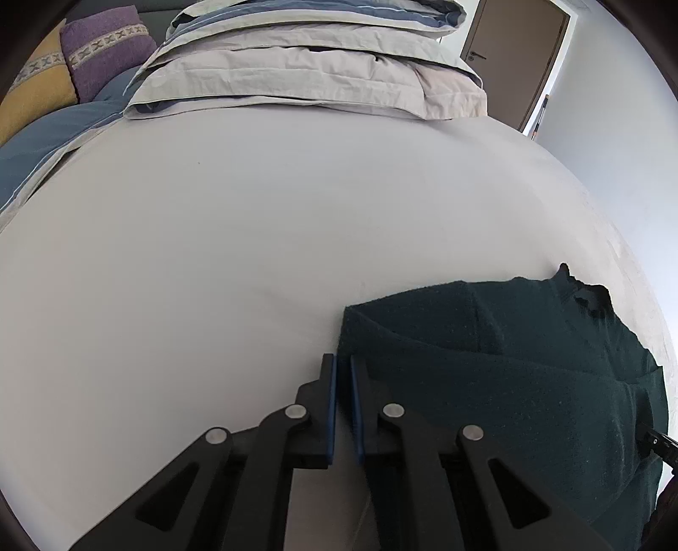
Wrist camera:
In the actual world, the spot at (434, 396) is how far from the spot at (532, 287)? 136 millimeters
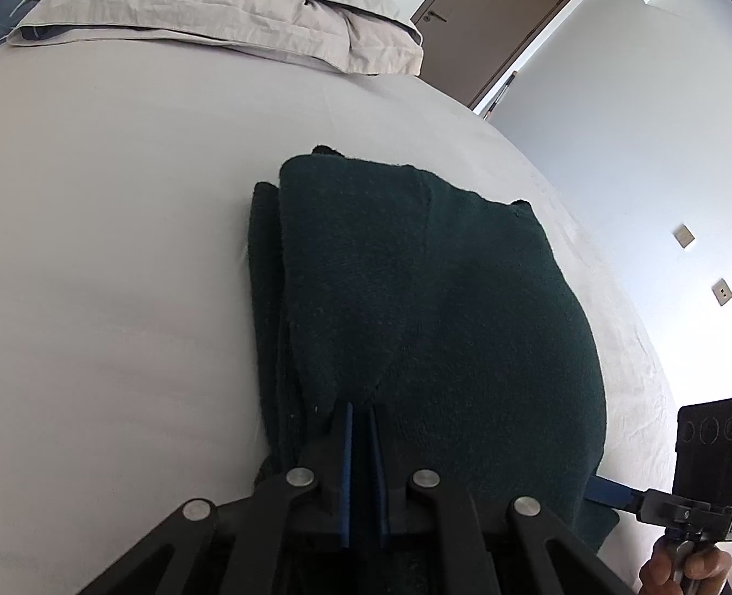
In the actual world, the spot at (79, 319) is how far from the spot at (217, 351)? 56 millimeters
